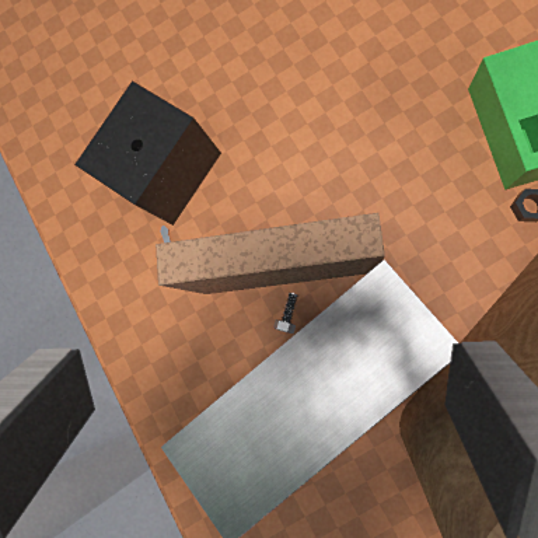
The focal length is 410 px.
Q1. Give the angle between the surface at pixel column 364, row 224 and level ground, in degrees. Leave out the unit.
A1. 0

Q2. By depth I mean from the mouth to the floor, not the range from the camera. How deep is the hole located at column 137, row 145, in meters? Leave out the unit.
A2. 0.01

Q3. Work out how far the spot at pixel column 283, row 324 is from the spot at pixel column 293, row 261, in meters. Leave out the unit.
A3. 0.07

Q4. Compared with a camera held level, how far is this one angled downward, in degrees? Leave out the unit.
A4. 76

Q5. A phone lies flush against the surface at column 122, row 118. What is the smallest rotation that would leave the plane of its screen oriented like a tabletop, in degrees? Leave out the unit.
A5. 0

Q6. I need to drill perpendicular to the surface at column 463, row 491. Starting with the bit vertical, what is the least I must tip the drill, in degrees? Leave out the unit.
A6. 90

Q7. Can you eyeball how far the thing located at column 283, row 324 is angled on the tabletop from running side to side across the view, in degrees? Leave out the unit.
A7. 74

